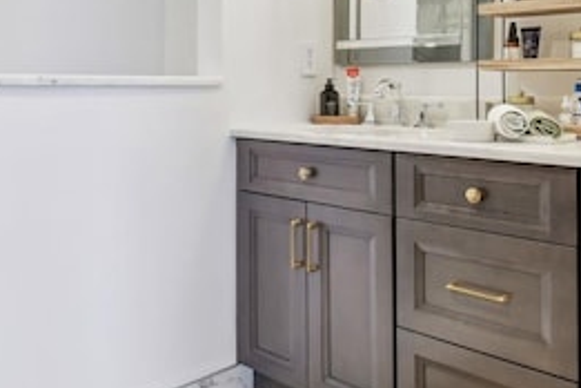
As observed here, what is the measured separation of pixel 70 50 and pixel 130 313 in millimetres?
1446

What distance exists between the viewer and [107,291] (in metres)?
1.91

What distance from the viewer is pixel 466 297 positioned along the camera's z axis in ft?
5.43

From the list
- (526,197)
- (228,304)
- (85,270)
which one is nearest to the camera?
(526,197)

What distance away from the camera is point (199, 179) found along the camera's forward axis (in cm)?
208

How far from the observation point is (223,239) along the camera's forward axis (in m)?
2.19

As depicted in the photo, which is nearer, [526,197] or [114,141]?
[526,197]

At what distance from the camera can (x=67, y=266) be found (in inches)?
71.3

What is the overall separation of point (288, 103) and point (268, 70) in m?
0.16

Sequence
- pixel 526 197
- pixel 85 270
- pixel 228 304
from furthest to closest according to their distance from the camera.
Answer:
1. pixel 228 304
2. pixel 85 270
3. pixel 526 197

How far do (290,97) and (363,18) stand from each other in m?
0.41

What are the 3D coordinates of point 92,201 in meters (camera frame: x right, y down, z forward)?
(-0.55, 0.01, 1.84)

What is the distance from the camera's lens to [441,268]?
1697mm

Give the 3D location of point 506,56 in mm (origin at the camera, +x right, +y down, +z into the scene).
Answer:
(663, -426, 1997)

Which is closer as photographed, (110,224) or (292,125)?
(110,224)

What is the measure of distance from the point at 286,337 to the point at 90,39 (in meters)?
1.69

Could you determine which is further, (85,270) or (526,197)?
(85,270)

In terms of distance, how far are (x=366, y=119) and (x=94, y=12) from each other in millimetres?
1422

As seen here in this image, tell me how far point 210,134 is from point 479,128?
840mm

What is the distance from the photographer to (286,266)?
2073 mm

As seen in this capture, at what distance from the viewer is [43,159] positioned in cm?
171

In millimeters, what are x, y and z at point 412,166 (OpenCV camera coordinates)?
(312, -79, 1704)

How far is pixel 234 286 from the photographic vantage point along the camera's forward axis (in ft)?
7.38
